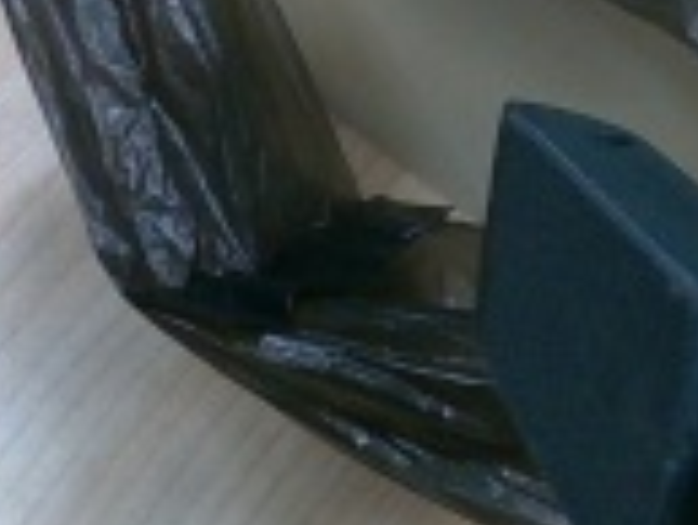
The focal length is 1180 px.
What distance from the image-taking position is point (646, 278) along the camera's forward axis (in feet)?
0.281

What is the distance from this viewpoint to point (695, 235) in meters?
0.089

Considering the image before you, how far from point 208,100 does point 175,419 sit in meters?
0.072

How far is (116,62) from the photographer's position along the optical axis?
0.162 m

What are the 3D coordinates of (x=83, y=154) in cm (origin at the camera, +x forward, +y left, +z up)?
(16.1, 3.7, 1.5)

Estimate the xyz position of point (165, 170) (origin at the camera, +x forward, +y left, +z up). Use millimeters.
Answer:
(164, 26, 13)

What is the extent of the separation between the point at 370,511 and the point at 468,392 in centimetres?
6.9

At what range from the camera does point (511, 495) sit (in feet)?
0.525

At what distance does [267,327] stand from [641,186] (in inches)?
2.91

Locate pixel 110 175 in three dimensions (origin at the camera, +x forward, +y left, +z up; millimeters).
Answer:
(161, 33, 12)

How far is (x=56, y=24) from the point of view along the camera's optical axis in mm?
160

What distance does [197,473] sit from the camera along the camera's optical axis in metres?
0.213

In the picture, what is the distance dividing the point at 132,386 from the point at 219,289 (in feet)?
0.201

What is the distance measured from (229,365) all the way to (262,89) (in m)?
0.042

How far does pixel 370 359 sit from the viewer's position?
6.14 inches

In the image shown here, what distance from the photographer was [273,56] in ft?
0.585

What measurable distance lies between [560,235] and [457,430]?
2.37 inches

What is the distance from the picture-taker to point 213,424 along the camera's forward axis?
0.217m
